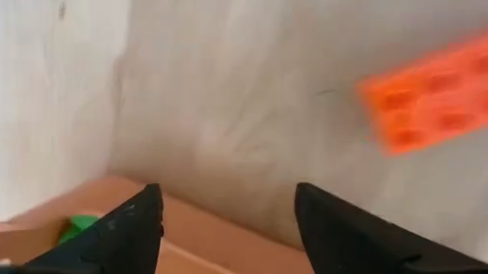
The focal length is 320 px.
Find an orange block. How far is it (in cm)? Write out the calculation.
Position in the image: (437, 101)
Edges: (433, 54), (463, 133)
Size in pixels = sqrt((463 - 433)**2 + (133 - 54)**2) = 85 px
Actual size ~ 3.2 cm
Distance = focal length * actual size / size in pixels = 320 * 3.2 / 85 = 12.0 cm
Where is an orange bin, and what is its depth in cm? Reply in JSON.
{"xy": [209, 239], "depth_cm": 15.2}
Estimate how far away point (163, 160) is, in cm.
17.9
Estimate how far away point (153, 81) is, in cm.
16.4
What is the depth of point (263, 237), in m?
0.18
